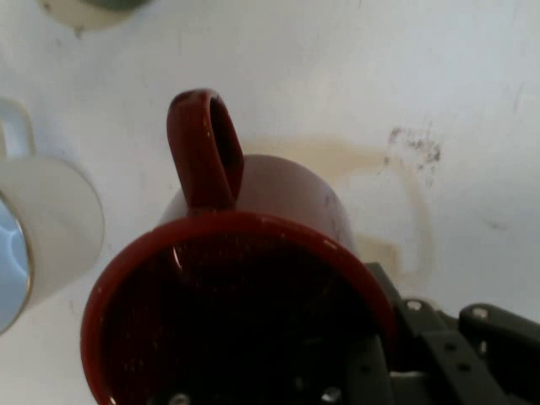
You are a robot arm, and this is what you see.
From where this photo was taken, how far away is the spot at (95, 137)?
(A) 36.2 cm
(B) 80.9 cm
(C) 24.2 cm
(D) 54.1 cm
(A) 36.2 cm

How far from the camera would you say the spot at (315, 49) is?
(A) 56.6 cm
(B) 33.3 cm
(B) 33.3 cm

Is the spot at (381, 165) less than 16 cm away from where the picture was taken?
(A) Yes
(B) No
(B) No

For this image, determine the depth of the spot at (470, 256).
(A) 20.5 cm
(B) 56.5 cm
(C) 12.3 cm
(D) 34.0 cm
(D) 34.0 cm

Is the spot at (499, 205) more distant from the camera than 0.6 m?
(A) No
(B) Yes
(A) No

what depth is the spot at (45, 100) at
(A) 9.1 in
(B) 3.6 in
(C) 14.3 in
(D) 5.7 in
(C) 14.3 in

